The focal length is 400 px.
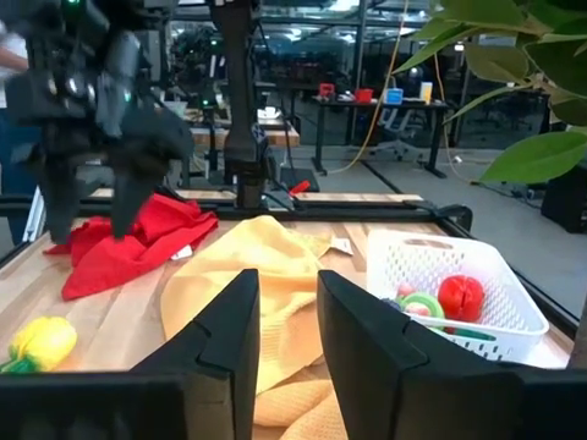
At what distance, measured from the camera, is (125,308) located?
47.3cm

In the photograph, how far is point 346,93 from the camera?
159.89 inches

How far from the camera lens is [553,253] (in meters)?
2.826

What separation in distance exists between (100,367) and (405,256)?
0.378m

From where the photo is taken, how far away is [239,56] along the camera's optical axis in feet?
2.072

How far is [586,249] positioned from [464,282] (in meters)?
3.056

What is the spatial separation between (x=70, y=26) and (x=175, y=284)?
0.297m

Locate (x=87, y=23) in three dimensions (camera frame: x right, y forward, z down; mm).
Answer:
(-166, 305, -158)

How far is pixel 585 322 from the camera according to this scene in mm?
194

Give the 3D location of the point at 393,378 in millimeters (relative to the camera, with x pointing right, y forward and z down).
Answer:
(16, 68, 26)

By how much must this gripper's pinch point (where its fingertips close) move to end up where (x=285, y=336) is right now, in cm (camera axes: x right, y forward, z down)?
(-0.9, 27.0, 9.3)

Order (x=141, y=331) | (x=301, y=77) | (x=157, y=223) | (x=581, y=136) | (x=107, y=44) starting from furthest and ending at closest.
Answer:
(x=301, y=77)
(x=157, y=223)
(x=141, y=331)
(x=107, y=44)
(x=581, y=136)

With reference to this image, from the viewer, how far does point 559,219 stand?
11.015 ft

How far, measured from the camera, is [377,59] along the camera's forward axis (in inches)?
173.59

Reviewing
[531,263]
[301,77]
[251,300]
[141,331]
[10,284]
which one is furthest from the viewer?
[301,77]

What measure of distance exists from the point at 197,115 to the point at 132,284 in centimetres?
144.9

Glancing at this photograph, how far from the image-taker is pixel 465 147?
16.766 ft

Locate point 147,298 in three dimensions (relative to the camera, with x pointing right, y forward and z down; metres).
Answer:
(-0.187, 0.496, 0.101)

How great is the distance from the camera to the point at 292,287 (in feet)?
1.499

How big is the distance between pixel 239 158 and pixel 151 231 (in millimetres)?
200

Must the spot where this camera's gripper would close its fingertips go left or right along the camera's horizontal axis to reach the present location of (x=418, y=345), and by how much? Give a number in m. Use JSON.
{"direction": "right", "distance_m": 0.020}

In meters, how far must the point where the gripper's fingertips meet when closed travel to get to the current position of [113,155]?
0.256

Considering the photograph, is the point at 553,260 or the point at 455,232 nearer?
the point at 455,232

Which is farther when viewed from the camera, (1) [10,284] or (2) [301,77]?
(2) [301,77]

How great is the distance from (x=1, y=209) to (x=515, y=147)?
86.2 cm

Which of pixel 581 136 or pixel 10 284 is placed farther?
pixel 10 284

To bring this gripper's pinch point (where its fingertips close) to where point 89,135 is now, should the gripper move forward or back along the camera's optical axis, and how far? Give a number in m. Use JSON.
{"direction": "forward", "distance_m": 0.204}
